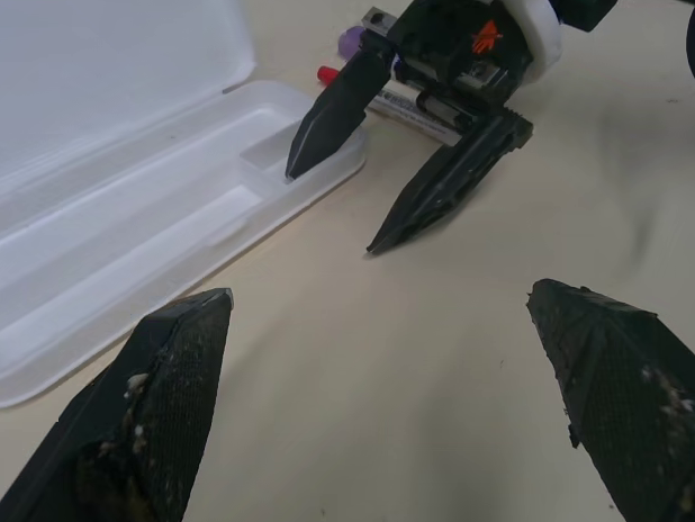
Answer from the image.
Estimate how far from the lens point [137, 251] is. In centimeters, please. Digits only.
20.1
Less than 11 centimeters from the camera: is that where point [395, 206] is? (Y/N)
N
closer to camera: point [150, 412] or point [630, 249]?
point [150, 412]
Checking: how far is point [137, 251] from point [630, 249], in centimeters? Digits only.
22.5
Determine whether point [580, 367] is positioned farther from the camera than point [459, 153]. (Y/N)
N
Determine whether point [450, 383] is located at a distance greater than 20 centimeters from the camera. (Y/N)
N
